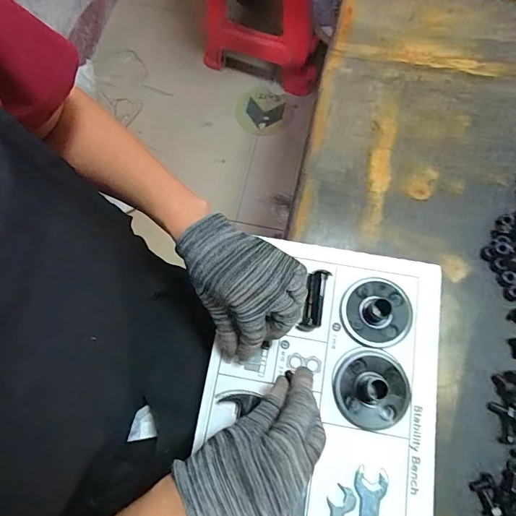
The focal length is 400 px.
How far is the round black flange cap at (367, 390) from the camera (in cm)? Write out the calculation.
Edges: (370, 350), (370, 431)
True size ≈ 7.7 cm
Apparent size = 431 − 350 = 81 px
Depth = focal length × true size / apparent size = 400 × 7.7 / 81 = 38.0 cm
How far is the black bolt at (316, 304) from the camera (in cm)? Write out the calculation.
Edges: (321, 269), (308, 331)
True size ≈ 6.5 cm
Apparent size = √((321 − 308)² + (331 − 269)²) = 63 px
Depth = focal length × true size / apparent size = 400 × 6.5 / 63 = 41.3 cm
